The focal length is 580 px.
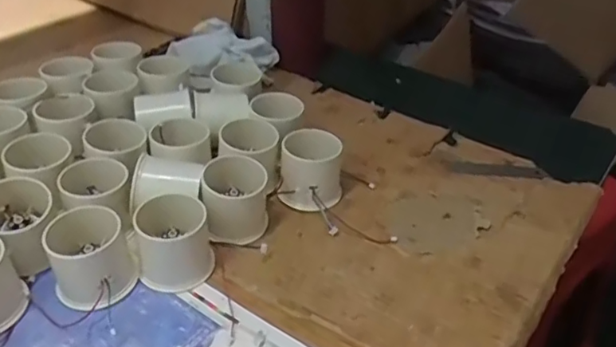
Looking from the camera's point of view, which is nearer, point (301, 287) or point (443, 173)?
point (301, 287)

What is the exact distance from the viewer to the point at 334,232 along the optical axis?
46.9cm

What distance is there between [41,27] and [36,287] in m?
0.466

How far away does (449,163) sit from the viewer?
22.03 inches

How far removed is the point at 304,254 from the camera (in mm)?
454

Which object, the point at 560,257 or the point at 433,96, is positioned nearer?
the point at 560,257

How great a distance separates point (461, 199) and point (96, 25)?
515mm

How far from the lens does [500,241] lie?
1.542ft

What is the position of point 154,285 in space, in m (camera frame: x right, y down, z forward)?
(-0.112, 0.081, 0.421)

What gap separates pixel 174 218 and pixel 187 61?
275mm

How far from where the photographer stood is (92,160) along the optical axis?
466 mm

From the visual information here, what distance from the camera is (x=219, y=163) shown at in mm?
475

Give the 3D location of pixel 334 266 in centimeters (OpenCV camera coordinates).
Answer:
(2.0, 7.1, 44.3)

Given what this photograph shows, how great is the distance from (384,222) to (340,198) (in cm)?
5.0

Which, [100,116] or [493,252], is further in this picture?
[100,116]

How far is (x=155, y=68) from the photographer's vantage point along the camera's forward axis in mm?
567

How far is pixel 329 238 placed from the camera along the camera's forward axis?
46.5 cm

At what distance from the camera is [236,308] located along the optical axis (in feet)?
1.341

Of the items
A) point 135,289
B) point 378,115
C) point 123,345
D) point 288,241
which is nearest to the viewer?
point 123,345

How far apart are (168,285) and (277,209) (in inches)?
4.61

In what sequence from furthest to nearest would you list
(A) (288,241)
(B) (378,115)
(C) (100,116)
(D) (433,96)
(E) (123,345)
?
(D) (433,96)
(B) (378,115)
(C) (100,116)
(A) (288,241)
(E) (123,345)

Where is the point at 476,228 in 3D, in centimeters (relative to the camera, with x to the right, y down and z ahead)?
(13.8, 4.5, 47.6)
